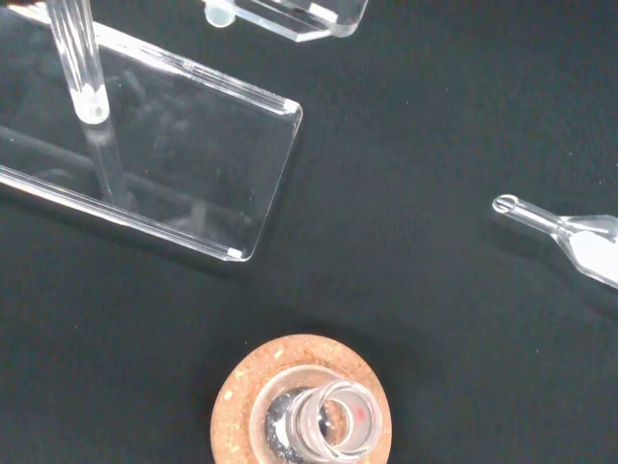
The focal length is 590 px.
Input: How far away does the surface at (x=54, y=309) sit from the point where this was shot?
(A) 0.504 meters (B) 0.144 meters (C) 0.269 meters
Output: (C)
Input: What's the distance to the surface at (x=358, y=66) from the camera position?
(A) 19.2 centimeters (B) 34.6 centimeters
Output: (B)
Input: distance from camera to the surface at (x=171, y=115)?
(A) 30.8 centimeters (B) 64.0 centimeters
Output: (A)
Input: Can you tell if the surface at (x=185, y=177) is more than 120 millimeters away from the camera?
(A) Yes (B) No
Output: (A)
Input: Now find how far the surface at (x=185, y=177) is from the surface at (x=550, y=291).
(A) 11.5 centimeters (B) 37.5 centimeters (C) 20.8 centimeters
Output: (C)
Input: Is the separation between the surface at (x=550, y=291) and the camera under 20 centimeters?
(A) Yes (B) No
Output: (B)
